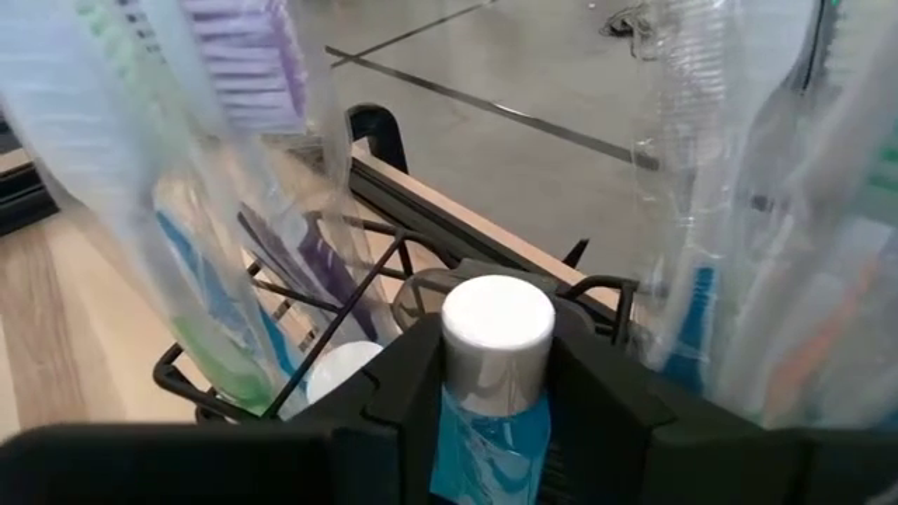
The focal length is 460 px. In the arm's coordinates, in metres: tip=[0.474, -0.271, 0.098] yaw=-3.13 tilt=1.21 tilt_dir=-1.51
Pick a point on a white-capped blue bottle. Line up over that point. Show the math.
White-capped blue bottle: at (497, 309)
Going straight down, the gripper lands at: (493, 330)
Gap right in the image ≈ 0.002 m
Gap up in the image ≈ -0.008 m, after correcting for the viewing angle (in raw pixels, the point is above the landing spot)
Image right, in the arm's axes = (cos(yaw), sin(yaw)) = (cos(-3.13), sin(-3.13)) = (-1.000, -0.012)
Image up, in the arm's axes = (-sin(yaw), cos(yaw)) = (0.012, -1.000)
Move = gap right * image right + gap up * image up = 0.002 * (-1.000, -0.012) + (-0.008) * (0.012, -1.000) = (-0.002, 0.008) m
Target = tip + move = (0.474, -0.271) + (-0.002, 0.008) = (0.472, -0.263) m
Length of the move = sqrt((-0.002)^2 + 0.008^2) = 0.008 m
Lined up before the move (within 0.02 m)? 0.008 < 0.02, so yes
